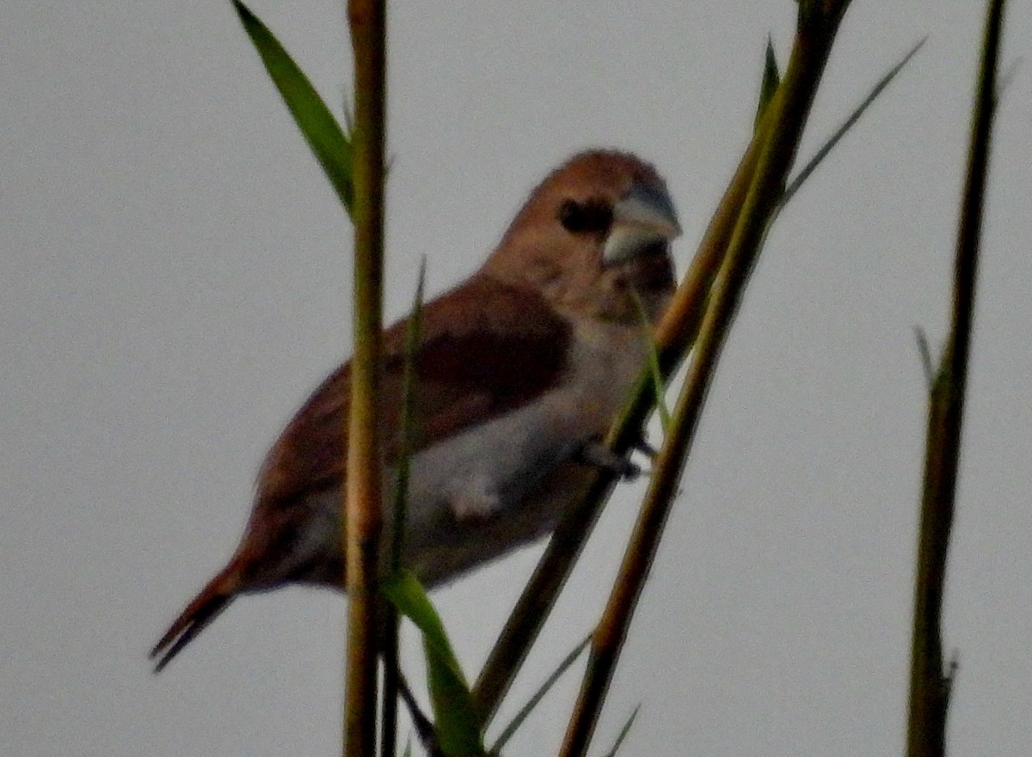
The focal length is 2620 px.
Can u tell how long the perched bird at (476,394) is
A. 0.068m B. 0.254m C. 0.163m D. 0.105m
D.
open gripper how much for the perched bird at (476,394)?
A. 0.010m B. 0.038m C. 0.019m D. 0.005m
B.
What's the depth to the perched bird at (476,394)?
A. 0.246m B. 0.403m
B.
